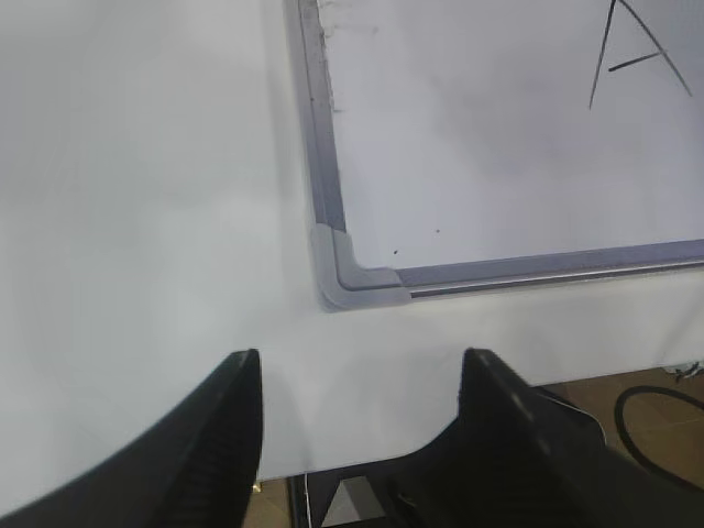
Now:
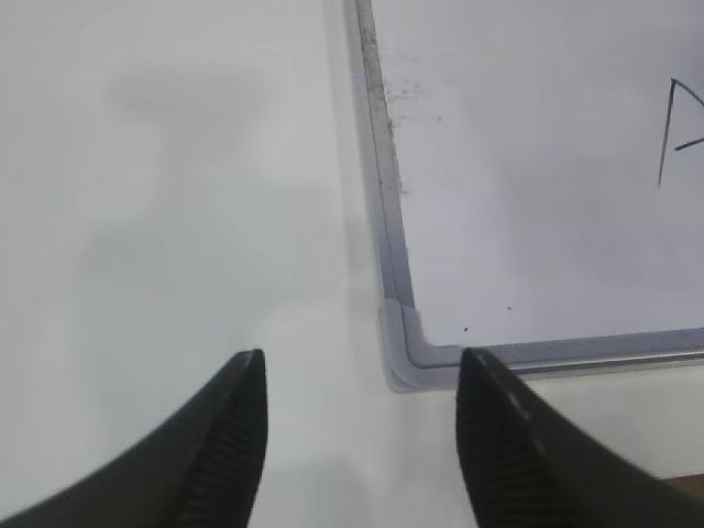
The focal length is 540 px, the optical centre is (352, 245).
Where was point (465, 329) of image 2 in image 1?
[395, 252]
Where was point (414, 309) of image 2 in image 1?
[345, 233]
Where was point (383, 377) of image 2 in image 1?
[314, 299]
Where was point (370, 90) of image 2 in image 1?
out of view
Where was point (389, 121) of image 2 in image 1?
[321, 30]
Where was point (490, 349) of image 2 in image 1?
[417, 270]
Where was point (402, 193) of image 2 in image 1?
[334, 111]
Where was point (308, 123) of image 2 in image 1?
[234, 28]
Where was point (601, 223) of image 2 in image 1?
[530, 146]
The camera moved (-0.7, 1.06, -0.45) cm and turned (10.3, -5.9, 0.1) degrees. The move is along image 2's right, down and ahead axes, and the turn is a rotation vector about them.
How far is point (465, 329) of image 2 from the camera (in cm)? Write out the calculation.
Same point in image 1: (395, 252)
Lens distortion: small
Corrected for the turn = (395, 252) rotated by (-10.3, 5.9, -0.1) degrees = (453, 351)
Shift in y = 351 - 329 = 22 px
Pixels from centre = 351 - 245 = 106 px
Depth = (focal length * move down - pixels from centre * move ahead) / shift = (540 * 1.06 - 106 * (-0.45)) / 22 = (572.4 - (-47.7)) / 22 = 620.1 / 22 = 28.2 cm
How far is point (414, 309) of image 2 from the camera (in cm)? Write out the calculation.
Same point in image 1: (345, 233)
Lens distortion: small
Corrected for the turn = (345, 233) rotated by (-10.3, 5.9, -0.1) degrees = (401, 331)
Shift in y = 331 - 309 = 22 px
Pixels from centre = 331 - 245 = 86 px
Depth = (focal length * move down - pixels from centre * move ahead) / shift = (540 * 1.06 - 86 * (-0.45)) / 22 = (572.4 - (-38.7)) / 22 = 611.1 / 22 = 27.8 cm
